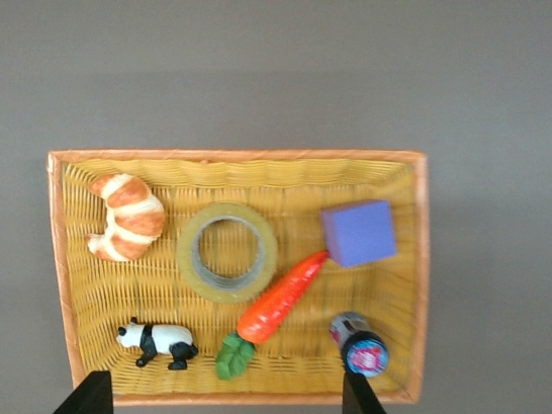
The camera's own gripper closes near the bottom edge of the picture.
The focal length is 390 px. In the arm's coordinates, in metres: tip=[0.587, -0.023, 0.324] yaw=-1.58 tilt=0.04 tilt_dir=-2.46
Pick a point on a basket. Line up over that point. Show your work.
Basket: at (287, 186)
Going straight down, the gripper lands at: (237, 267)
Offset right in the image ≈ 0.062 m
Offset up in the image ≈ 0.097 m
Image right, in the arm's axes = (cos(yaw), sin(yaw)) = (cos(-1.58), sin(-1.58)) = (-0.009, -1.000)
Image up, in the arm's axes = (-sin(yaw), cos(yaw)) = (1.000, -0.009)
Move = offset right * image right + offset up * image up = 0.062 * (-0.009, -1.000) + 0.097 * (1.000, -0.009) = (0.096, -0.063) m
Goal = tip + move = (0.587, -0.023) + (0.096, -0.063) = (0.683, -0.086) m
Distance to move = sqrt(0.096^2 + (-0.063)^2) = 0.115 m
Already lined up (within 0.02 m)? 0.115 >= 0.02, so no
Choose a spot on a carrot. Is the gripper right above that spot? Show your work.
Carrot: at (261, 321)
Going straight down, the gripper lands at: (237, 267)
Offset right in the image ≈ 0.027 m
Offset up in the image ≈ -0.058 m
Image right, in the arm's axes = (cos(yaw), sin(yaw)) = (cos(-1.58), sin(-1.58)) = (-0.009, -1.000)
Image up, in the arm's axes = (-sin(yaw), cos(yaw)) = (1.000, -0.009)
Move = offset right * image right + offset up * image up = 0.027 * (-0.009, -1.000) + (-0.058) * (1.000, -0.009) = (-0.058, -0.026) m
Goal = tip + move = (0.587, -0.023) + (-0.058, -0.026) = (0.529, -0.049) m
Distance to move = sqrt((-0.058)^2 + (-0.026)^2) = 0.064 m
Lined up (within 0.02 m)? 0.064 >= 0.02, so no
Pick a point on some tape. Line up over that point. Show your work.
Tape: at (220, 288)
Going straight down, the gripper lands at: (237, 267)
Offset right in the image ≈ -0.018 m
Offset up in the image ≈ -0.015 m
Image right, in the arm's axes = (cos(yaw), sin(yaw)) = (cos(-1.58), sin(-1.58)) = (-0.009, -1.000)
Image up, in the arm's axes = (-sin(yaw), cos(yaw)) = (1.000, -0.009)
Move = offset right * image right + offset up * image up = -0.018 * (-0.009, -1.000) + (-0.015) * (1.000, -0.009) = (-0.015, 0.018) m
Goal = tip + move = (0.587, -0.023) + (-0.015, 0.018) = (0.572, -0.005) m
Distance to move = sqrt((-0.015)^2 + 0.018^2) = 0.023 m
Already lined up (within 0.02 m)? 0.023 >= 0.02, so no
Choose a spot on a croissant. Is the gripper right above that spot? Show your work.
Croissant: at (134, 213)
Going straight down, the gripper lands at: (237, 267)
Offset right in the image ≈ -0.108 m
Offset up in the image ≈ 0.071 m
Image right, in the arm's axes = (cos(yaw), sin(yaw)) = (cos(-1.58), sin(-1.58)) = (-0.009, -1.000)
Image up, in the arm's axes = (-sin(yaw), cos(yaw)) = (1.000, -0.009)
Move = offset right * image right + offset up * image up = -0.108 * (-0.009, -1.000) + 0.071 * (1.000, -0.009) = (0.072, 0.107) m
Goal = tip + move = (0.587, -0.023) + (0.072, 0.107) = (0.659, 0.084) m
Distance to move = sqrt(0.072^2 + 0.107^2) = 0.129 m
Lined up (within 0.02 m)? 0.129 >= 0.02, so no
